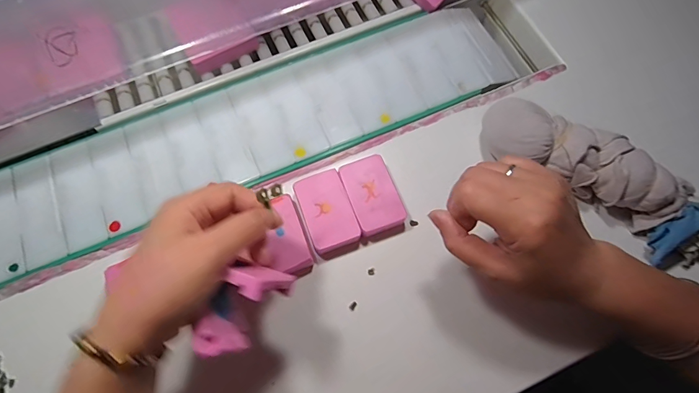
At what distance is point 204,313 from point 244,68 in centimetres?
29.4

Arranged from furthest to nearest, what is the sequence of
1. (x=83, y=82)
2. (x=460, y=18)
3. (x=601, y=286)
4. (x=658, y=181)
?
1. (x=460, y=18)
2. (x=83, y=82)
3. (x=658, y=181)
4. (x=601, y=286)

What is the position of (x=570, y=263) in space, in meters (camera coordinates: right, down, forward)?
(0.144, 0.043, 0.258)

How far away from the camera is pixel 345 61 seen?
0.42 metres

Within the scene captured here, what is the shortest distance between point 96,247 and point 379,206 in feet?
0.89

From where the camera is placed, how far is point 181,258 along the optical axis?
214 mm

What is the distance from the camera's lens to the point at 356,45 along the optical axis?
1.418 feet

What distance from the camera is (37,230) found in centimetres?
35.7

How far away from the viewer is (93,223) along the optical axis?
36.1 cm

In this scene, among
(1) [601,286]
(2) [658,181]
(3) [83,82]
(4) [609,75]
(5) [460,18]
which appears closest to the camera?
(1) [601,286]

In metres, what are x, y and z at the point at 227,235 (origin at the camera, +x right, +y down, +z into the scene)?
(-0.075, 0.024, 0.233)

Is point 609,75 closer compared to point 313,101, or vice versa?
point 313,101

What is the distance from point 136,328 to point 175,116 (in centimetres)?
26.1

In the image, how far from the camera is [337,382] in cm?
33.3

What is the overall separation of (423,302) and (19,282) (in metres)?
0.37

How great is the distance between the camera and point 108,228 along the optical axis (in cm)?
35.7

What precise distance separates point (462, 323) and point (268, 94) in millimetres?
299

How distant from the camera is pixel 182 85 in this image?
424mm

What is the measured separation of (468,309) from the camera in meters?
0.35

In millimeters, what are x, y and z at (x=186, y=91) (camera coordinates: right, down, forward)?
(-183, -118, 418)

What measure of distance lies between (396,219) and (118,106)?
1.081ft

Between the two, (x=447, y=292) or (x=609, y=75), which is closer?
(x=447, y=292)

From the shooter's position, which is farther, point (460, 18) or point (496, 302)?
point (460, 18)
